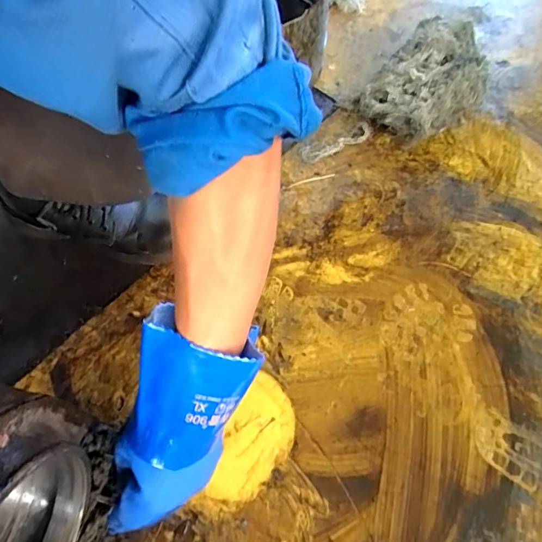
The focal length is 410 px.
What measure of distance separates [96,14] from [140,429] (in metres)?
0.288

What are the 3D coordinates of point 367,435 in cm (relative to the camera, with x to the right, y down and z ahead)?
(11.7, 19.9, 49.8)

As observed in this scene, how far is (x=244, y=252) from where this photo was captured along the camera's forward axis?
0.915 ft

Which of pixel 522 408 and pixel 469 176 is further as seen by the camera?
pixel 469 176

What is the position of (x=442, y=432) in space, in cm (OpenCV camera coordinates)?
(20.9, 19.6, 49.9)

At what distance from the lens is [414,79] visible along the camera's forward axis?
657mm

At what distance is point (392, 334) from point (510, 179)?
0.332 meters

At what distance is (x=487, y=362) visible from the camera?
0.535 metres

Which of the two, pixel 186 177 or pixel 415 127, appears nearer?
pixel 186 177

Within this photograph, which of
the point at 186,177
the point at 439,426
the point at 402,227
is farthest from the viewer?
the point at 402,227

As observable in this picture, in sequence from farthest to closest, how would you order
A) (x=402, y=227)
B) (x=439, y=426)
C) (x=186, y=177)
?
1. (x=402, y=227)
2. (x=439, y=426)
3. (x=186, y=177)

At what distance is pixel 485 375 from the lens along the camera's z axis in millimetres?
527

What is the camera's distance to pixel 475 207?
2.052 ft

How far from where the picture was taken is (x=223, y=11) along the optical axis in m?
0.191

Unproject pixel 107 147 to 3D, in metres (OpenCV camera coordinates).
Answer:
(-0.166, -0.125, 0.418)

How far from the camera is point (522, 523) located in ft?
1.522

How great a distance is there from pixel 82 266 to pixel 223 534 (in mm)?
421

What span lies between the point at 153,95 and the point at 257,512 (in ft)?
1.467

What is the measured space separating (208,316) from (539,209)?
1.903 ft

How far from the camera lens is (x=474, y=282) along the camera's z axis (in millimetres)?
579

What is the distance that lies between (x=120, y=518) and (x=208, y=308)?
0.215 m

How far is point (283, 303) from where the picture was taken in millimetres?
568

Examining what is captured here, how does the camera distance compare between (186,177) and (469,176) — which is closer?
(186,177)
